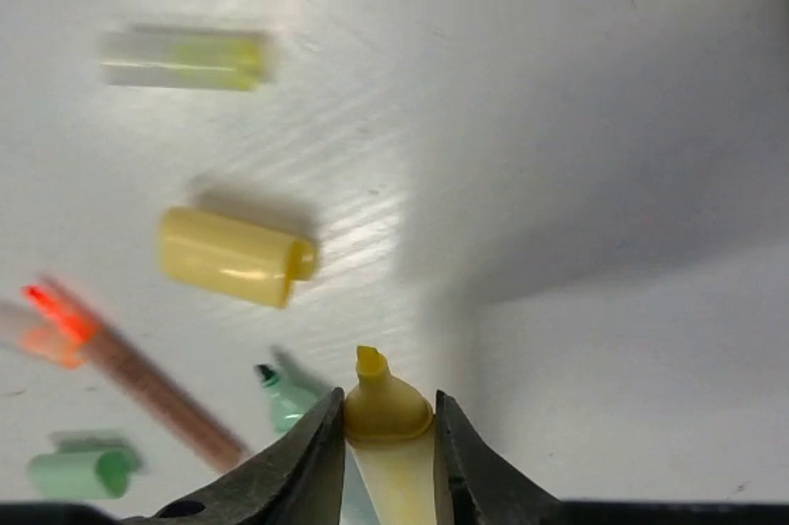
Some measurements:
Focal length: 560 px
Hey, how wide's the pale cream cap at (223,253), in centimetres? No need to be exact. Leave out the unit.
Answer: 2
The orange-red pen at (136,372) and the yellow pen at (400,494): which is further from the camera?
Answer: orange-red pen
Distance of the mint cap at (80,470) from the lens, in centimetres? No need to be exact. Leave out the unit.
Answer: 24
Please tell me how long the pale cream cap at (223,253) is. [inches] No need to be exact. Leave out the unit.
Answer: 2
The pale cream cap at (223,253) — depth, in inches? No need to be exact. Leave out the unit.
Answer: 6
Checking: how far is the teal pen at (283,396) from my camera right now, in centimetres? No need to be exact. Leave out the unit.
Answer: 20
